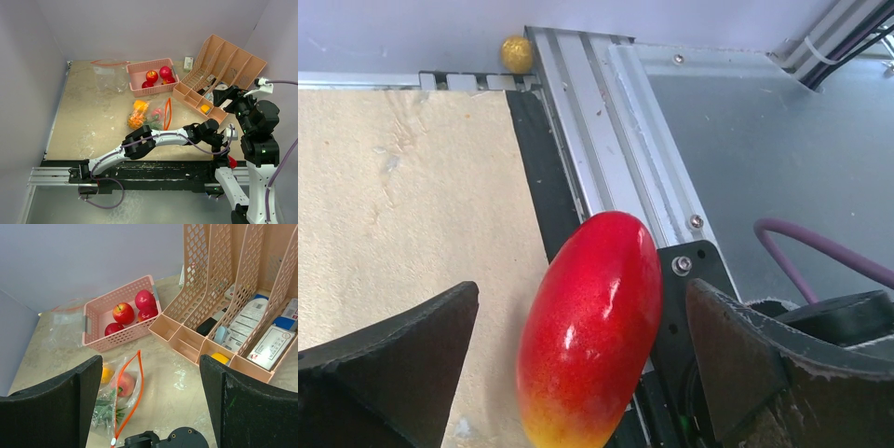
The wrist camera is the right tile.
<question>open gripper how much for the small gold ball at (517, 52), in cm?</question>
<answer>Around 2.5 cm across.</answer>
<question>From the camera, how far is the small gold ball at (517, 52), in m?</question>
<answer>It's 0.281 m away.</answer>
